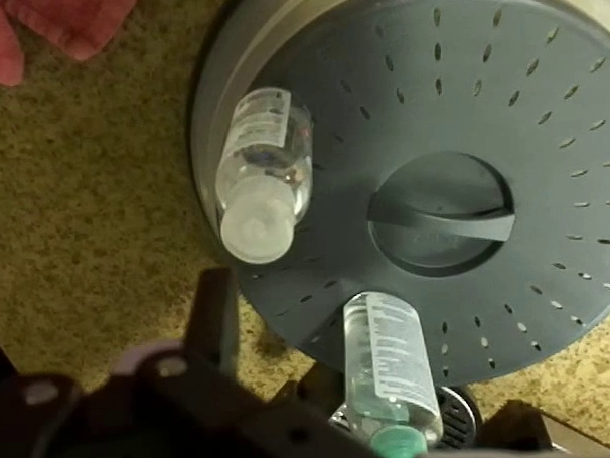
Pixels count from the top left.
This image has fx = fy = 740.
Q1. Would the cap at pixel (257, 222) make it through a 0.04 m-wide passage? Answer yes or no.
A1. yes

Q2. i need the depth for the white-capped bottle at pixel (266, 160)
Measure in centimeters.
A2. Depth: 25.6 cm.

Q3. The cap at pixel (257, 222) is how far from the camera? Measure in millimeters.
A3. It's about 240 mm away.

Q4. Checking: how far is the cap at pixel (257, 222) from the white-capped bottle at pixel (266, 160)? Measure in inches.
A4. It comes to 1.1 in.

